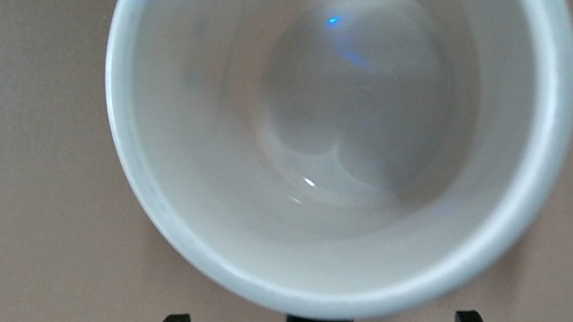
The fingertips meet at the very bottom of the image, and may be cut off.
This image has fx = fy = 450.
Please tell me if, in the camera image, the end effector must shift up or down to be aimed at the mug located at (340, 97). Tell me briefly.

In the picture, up.

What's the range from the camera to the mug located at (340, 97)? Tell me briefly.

That's 16.7 cm.

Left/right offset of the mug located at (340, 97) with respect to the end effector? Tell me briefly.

Approximately 0.6 cm right.

